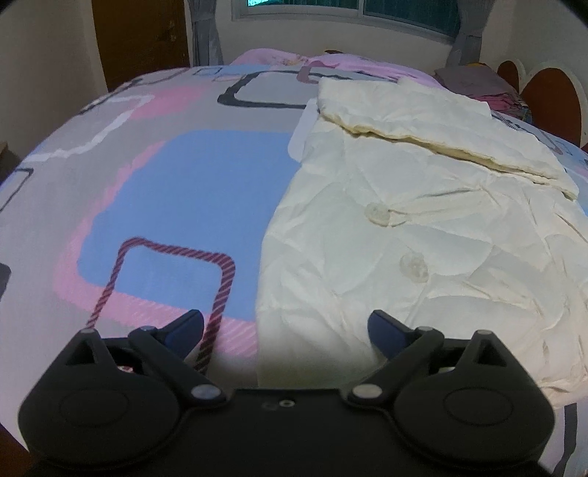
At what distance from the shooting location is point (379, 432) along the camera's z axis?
46 mm

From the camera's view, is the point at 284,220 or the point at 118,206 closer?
the point at 284,220

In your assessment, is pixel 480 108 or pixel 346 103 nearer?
pixel 346 103

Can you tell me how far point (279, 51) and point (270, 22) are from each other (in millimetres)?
732

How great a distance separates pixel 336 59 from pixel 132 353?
0.953m

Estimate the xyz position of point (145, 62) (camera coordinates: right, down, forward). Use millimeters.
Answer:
(-1092, -1427, 1515)

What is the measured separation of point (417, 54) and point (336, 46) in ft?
1.956

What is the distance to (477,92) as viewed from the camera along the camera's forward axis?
3.563 feet

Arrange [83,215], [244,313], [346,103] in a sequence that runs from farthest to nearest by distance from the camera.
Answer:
[346,103]
[83,215]
[244,313]

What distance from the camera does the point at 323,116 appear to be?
0.329 meters

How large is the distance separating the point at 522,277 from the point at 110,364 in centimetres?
25.4

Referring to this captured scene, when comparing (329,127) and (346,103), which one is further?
(346,103)

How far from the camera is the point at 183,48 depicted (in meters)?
1.465

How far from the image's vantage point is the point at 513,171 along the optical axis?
28.5cm

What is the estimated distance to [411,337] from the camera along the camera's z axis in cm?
9.9

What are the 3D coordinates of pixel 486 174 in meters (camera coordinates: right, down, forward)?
(0.233, -0.089, 0.253)

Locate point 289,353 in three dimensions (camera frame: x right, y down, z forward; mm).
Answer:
(1, 55, 139)

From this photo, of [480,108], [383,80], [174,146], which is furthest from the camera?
[383,80]

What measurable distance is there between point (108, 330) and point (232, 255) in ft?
0.366

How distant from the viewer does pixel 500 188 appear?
0.239m

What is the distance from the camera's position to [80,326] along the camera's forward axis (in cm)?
15.7

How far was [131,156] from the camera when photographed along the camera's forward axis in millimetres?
297

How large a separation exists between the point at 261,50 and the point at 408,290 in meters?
1.277
